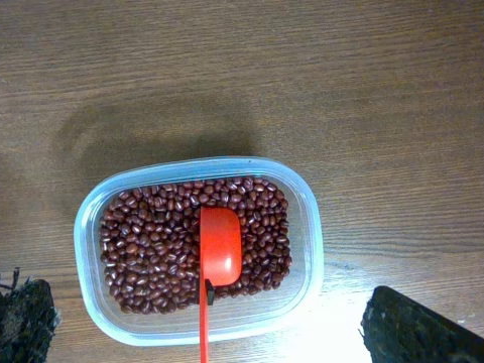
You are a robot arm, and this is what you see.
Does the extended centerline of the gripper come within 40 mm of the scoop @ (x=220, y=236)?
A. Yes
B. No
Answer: B
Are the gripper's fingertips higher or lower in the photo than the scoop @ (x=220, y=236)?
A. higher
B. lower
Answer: B
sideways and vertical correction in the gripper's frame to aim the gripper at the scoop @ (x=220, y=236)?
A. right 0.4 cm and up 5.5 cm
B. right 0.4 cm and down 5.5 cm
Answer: B
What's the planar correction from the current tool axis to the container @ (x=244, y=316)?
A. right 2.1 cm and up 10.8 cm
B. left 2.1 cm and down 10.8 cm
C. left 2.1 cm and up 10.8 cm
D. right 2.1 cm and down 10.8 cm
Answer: D
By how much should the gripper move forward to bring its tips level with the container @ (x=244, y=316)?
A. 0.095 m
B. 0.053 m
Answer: A
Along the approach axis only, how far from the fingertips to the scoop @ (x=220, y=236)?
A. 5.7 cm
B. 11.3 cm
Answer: B
